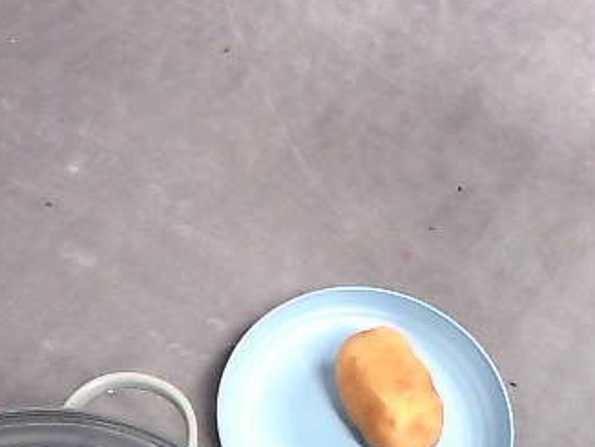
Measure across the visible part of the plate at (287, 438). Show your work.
Actual size ≈ 20.0 cm
Edge pixels: (219, 388), (512, 438)
Size in pixels = √((512 − 219)² + (438 − 388)²) = 297 px
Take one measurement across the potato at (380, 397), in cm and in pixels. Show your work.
Actual size ≈ 5.8 cm
Edge pixels: (348, 412), (430, 376)
Size in pixels = √((430 − 348)² + (412 − 376)²) = 90 px
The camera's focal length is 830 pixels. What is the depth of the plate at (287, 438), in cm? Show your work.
Distance from the camera = focal length × actual size / size in pixels = 830 × 20.0 / 297 = 55.9 cm
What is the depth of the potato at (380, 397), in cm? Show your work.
Distance from the camera = focal length × actual size / size in pixels = 830 × 5.8 / 90 = 53.5 cm
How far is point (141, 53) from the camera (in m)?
0.72
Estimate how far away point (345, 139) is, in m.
0.70
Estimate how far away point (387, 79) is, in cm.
74.5
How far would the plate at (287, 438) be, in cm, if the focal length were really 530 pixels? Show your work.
Distance from the camera = focal length × actual size / size in pixels = 530 × 20.0 / 297 = 35.7 cm
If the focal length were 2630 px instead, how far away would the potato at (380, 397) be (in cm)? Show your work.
Distance from the camera = focal length × actual size / size in pixels = 2630 × 5.8 / 90 = 169.5 cm
